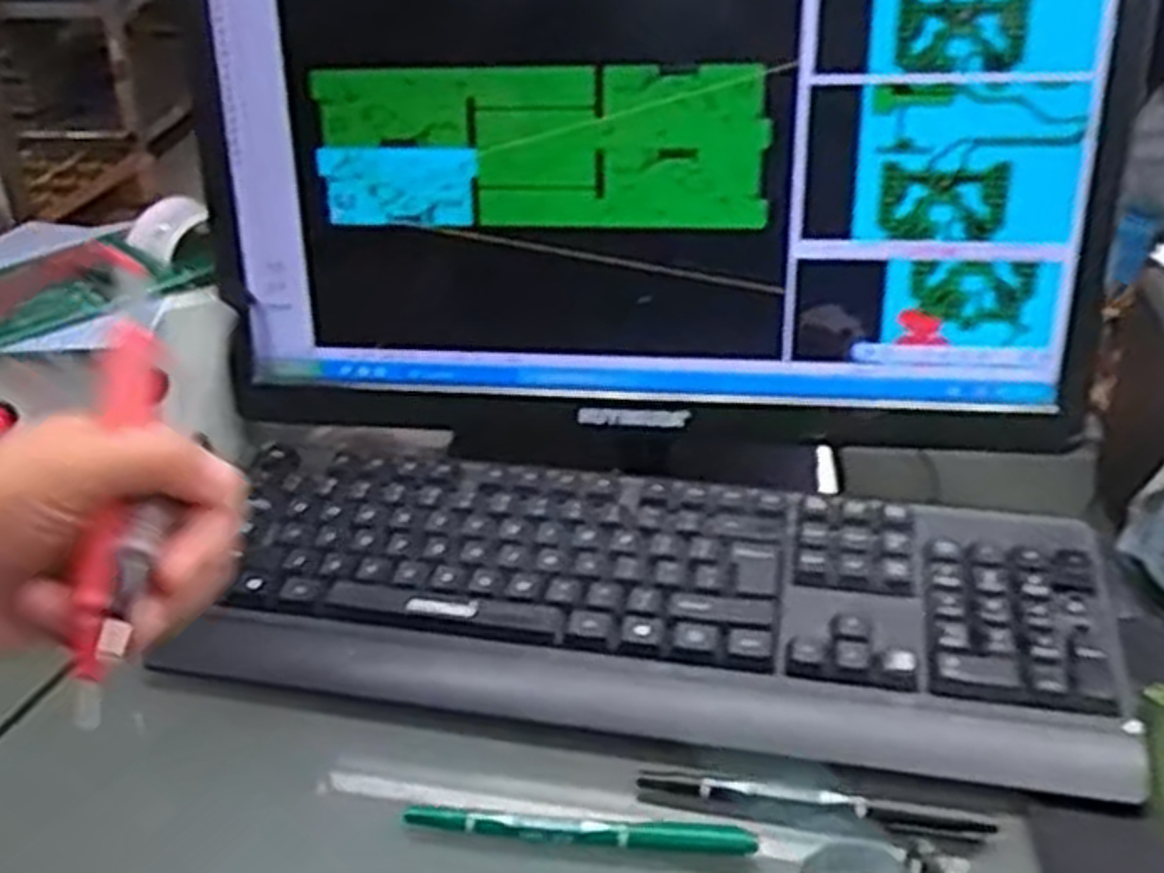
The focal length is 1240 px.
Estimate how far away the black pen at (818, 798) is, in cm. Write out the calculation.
Opposite edges: (639, 774), (997, 832)
Physical size across the line of sight ≈ 14.8 cm
Size in pixels = √((997 - 639)² + (832 - 774)²) = 363 px
Distance from the camera = focal length · physical size / size in pixels = 1240 · 14.8 / 363 = 50.6 cm
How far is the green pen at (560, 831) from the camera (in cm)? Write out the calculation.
Opposite edges: (402, 820), (758, 842)
Physical size across the line of sight ≈ 14.4 cm
Size in pixels = √((758 - 402)² + (842 - 820)²) = 357 px
Distance from the camera = focal length · physical size / size in pixels = 1240 · 14.4 / 357 = 50.0 cm
